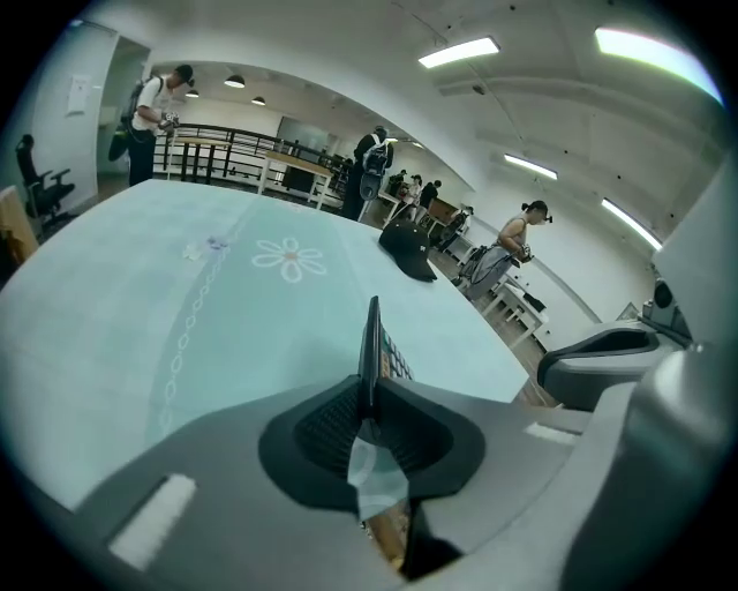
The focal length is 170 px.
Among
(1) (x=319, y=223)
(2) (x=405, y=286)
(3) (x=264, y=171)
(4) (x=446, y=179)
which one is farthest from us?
(4) (x=446, y=179)

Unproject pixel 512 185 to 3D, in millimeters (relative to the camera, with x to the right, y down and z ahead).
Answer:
(4011, -2966, 3523)

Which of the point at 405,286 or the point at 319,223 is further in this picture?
the point at 319,223

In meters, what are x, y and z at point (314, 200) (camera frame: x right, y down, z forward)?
(-1.109, -1.919, 3.296)

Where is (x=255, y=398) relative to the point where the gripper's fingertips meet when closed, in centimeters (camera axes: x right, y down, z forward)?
(-11.6, 4.9, 2.5)

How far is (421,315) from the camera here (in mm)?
378

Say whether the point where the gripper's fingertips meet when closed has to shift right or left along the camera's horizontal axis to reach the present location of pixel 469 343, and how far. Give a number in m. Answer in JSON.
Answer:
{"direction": "right", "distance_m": 0.239}

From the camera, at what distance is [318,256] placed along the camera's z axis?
0.38 metres

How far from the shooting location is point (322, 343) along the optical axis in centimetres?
22.0

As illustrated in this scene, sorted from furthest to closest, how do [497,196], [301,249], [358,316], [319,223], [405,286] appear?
[497,196]
[319,223]
[405,286]
[301,249]
[358,316]

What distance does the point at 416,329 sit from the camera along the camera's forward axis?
0.33m

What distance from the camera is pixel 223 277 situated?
220mm

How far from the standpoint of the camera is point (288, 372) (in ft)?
0.56

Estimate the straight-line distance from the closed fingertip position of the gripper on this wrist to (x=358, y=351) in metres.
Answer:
0.13

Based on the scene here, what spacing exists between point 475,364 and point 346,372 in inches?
11.42

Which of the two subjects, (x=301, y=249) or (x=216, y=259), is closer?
(x=216, y=259)

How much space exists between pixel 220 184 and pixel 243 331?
148.29 inches

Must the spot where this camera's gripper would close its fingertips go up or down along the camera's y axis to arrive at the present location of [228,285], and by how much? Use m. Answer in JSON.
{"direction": "up", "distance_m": 0.063}

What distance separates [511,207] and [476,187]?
3.931ft

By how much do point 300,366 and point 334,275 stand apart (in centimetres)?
20.8

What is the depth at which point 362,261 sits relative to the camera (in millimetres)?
457

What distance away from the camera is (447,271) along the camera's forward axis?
3723 mm

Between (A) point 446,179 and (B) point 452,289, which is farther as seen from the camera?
(A) point 446,179

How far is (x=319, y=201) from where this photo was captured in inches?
99.90

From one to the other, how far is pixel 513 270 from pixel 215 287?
5.49 meters

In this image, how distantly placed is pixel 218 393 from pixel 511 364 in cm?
61.7

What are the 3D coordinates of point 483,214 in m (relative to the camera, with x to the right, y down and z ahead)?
(3.463, -2.334, 4.370)
